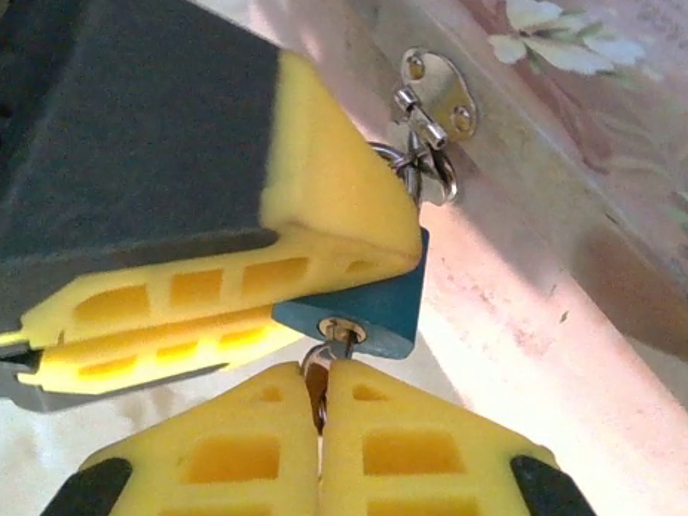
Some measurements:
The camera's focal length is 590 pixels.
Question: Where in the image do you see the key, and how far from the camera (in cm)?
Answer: [317, 365], 9 centimeters

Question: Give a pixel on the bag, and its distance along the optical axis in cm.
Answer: I can't find the bag in this picture.

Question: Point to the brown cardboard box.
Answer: This photo doesn't show any brown cardboard box.

